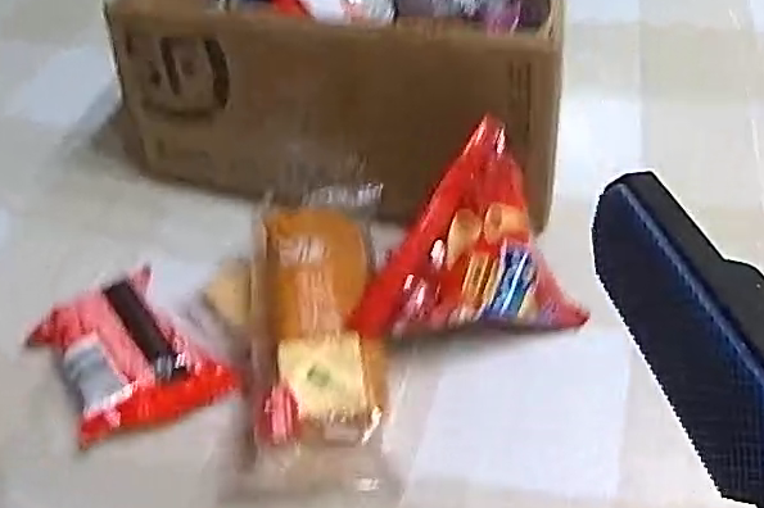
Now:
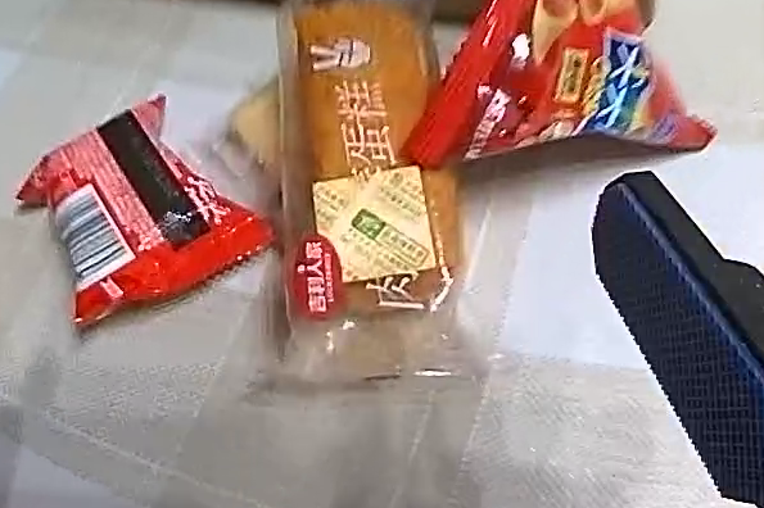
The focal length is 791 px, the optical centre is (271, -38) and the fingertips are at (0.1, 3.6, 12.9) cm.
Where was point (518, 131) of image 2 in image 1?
[432, 314]
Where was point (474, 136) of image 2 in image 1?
[400, 315]
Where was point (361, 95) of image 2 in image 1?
[316, 281]
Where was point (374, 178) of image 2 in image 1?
[324, 343]
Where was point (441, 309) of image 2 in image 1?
[370, 440]
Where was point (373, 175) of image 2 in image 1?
[323, 340]
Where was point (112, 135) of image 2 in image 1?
[113, 296]
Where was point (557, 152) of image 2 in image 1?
[461, 330]
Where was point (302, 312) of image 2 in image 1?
[265, 439]
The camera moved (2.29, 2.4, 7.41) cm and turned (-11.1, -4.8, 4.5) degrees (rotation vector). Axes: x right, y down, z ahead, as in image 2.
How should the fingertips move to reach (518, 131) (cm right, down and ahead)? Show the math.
Same point in image 1: (432, 314)
Lens distortion: too large to triangulate
Depth: about 19.9 cm
Right of the camera: about 6.5 cm
Down from the camera: about 4.5 cm
Offset = (right, down, depth) - fingertips = (6.5, 4.5, 19.9) - (0.1, 3.6, 12.9) = (6.4, 0.9, 7.0) cm
Would the fingertips close on that exact spot? no
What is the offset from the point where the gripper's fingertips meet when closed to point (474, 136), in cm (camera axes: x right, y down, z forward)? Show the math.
Same point in image 1: (400, 315)
Lens distortion: too large to triangulate
Depth: about 20.0 cm
Right of the camera: about 5.4 cm
Down from the camera: about 4.6 cm
Offset = (right, down, depth) - fingertips = (5.4, 4.6, 20.0) - (0.1, 3.6, 12.9) = (5.3, 1.0, 7.1) cm
Would the fingertips close on that exact spot? no
